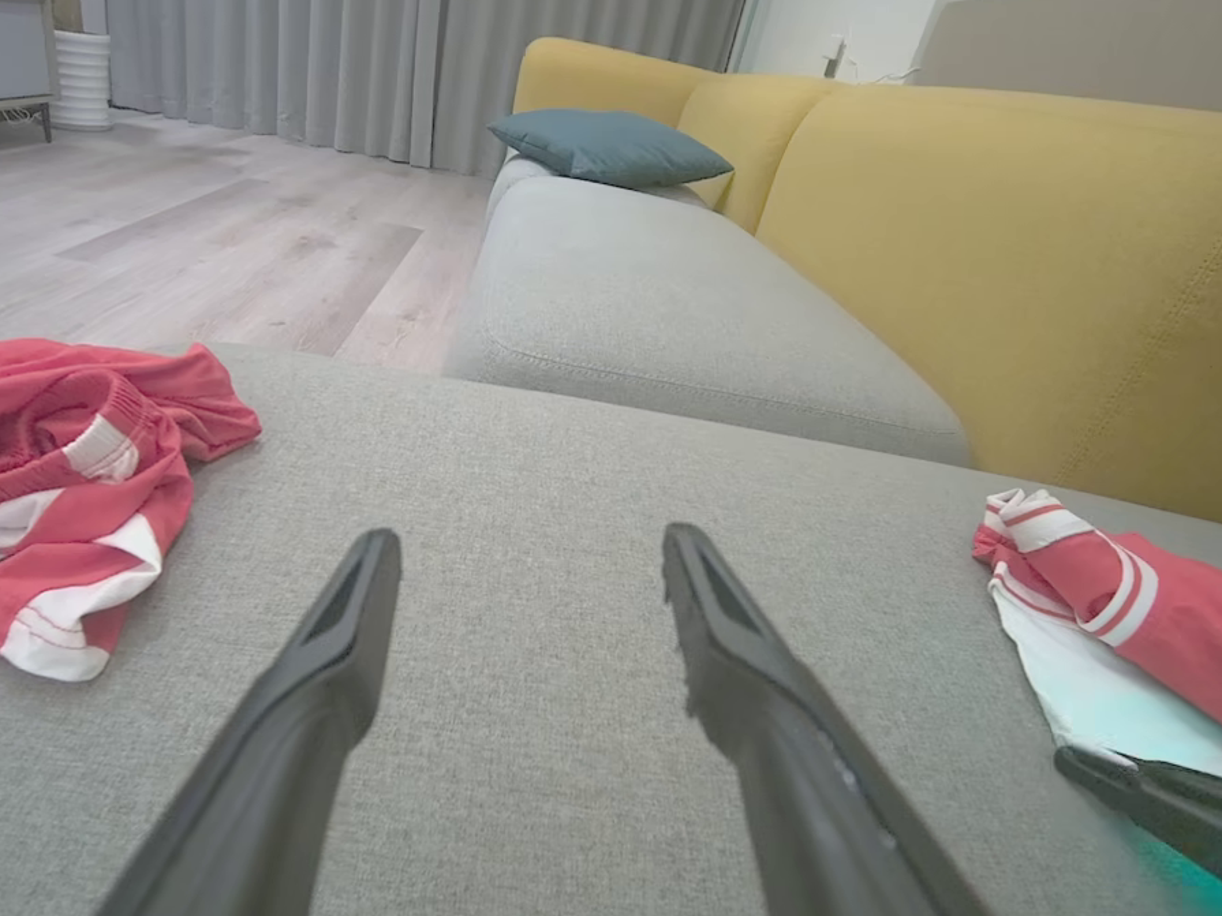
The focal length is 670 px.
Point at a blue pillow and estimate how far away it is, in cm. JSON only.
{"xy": [615, 148], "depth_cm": 158.3}
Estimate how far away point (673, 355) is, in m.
0.66
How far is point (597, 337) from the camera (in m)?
0.66
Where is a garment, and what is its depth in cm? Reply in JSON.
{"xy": [56, 430], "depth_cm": 26.3}
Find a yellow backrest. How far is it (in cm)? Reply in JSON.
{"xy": [1118, 264], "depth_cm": 60.0}
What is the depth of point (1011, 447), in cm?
69.8
